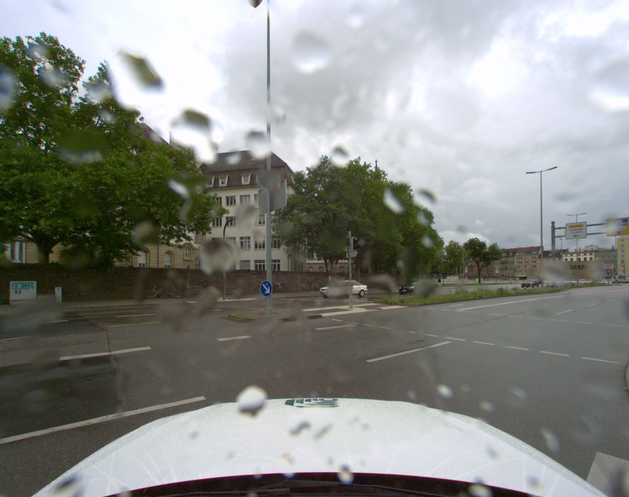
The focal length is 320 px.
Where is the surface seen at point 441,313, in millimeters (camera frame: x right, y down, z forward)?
(5157, 2617, 13173)

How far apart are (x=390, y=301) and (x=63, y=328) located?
13358mm

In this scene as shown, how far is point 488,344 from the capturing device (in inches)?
283

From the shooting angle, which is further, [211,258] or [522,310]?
[211,258]

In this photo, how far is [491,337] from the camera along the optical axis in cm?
805

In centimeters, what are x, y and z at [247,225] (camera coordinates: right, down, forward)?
(-999, -322, 4849)

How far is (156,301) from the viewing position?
69.1 feet

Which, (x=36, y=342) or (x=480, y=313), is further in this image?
(x=480, y=313)

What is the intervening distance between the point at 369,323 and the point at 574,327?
6.07 m

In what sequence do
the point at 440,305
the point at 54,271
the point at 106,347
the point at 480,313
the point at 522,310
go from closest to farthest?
the point at 106,347
the point at 480,313
the point at 522,310
the point at 440,305
the point at 54,271

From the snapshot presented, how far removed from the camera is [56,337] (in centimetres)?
710

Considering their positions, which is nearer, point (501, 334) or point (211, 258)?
point (501, 334)

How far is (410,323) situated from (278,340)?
16.3 ft

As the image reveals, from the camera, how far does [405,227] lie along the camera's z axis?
45.0 m

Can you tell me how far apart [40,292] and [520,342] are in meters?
24.3

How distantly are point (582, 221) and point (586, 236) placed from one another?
1592 millimetres

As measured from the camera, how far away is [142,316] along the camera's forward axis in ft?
38.4

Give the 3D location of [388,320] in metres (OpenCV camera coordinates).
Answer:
(2.46, 2.40, 10.72)

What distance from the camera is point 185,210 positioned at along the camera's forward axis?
20.9 metres

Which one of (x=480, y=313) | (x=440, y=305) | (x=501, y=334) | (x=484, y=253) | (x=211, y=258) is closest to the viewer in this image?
(x=501, y=334)

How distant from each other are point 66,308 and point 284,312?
13.4m

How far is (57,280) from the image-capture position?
19.8 m

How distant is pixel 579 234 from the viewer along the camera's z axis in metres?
35.6
